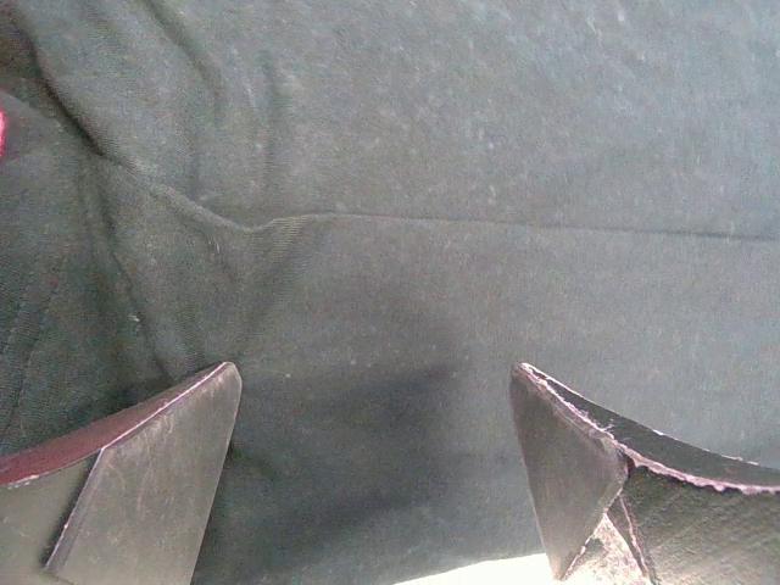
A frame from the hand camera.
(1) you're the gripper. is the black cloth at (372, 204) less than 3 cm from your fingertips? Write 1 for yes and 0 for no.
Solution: 0
